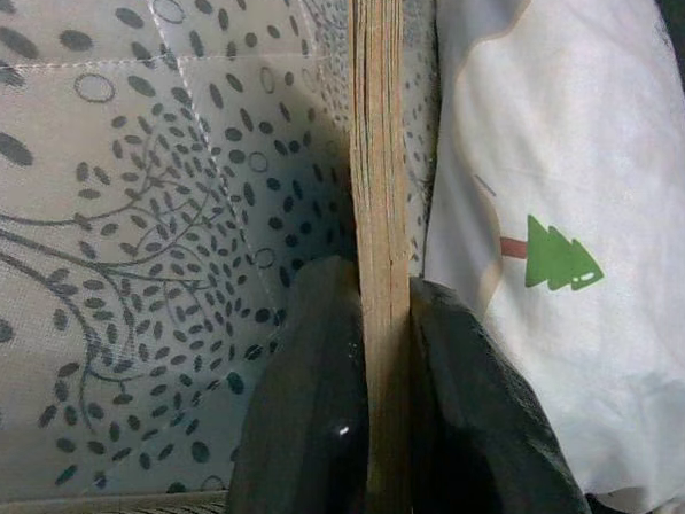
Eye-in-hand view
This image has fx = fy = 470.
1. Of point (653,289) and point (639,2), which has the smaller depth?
Point (653,289)
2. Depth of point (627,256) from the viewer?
9.7in
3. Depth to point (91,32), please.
4.2in
